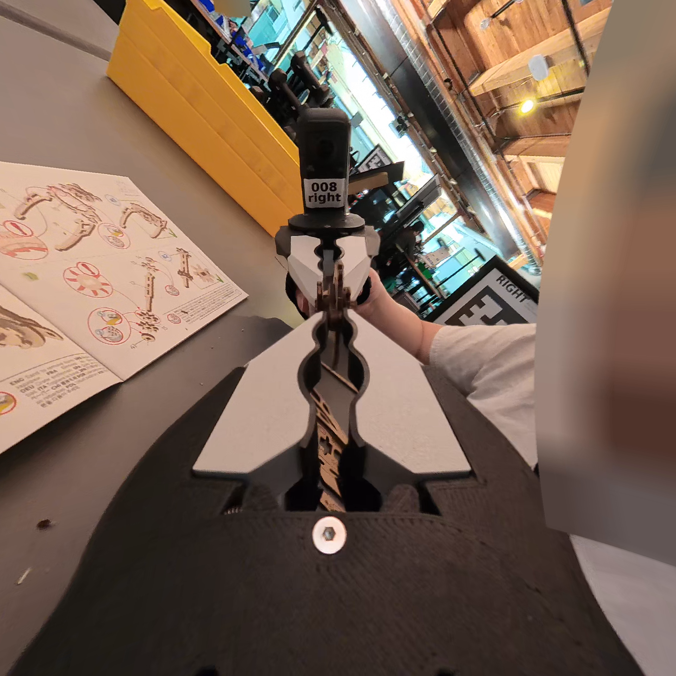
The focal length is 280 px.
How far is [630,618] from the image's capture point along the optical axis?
19.3 centimetres

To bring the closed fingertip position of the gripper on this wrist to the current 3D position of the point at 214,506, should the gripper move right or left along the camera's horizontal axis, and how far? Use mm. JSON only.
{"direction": "left", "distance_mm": 25}

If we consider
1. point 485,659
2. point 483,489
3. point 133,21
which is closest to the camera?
point 485,659

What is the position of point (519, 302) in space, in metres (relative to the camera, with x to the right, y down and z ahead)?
(0.466, -0.092, 0.727)

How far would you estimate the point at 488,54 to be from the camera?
437.8 centimetres

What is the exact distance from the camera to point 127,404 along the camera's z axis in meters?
0.14

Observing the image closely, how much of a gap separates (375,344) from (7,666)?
138mm

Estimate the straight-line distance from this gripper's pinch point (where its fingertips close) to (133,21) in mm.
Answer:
433

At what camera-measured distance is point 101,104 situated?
0.29 meters

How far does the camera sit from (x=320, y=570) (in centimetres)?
4.6

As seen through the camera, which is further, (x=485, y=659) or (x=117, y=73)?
(x=117, y=73)

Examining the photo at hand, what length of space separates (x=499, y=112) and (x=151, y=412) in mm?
6913

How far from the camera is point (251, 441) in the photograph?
0.234 feet

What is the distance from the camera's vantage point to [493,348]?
0.41 meters

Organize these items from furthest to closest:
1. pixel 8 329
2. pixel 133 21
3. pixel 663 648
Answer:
pixel 133 21
pixel 663 648
pixel 8 329

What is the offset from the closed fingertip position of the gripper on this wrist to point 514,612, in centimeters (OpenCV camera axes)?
(2.7, 5.5, -11.1)

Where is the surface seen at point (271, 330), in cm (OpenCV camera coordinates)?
(-6.5, -0.7, 27.9)

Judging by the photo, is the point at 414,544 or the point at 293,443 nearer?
the point at 414,544

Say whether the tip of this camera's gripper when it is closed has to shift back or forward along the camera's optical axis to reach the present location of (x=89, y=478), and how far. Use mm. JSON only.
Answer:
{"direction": "back", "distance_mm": 41}

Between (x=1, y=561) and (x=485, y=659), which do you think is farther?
(x=1, y=561)

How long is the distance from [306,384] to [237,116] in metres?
0.41

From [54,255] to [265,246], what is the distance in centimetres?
26.6

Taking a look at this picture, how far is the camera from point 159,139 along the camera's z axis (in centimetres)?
34.7

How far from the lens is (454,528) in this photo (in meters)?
0.05

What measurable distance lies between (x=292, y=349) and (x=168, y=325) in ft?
0.41

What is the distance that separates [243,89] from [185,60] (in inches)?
7.89

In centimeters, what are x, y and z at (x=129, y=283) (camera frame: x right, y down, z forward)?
(-13.4, -3.5, 18.2)
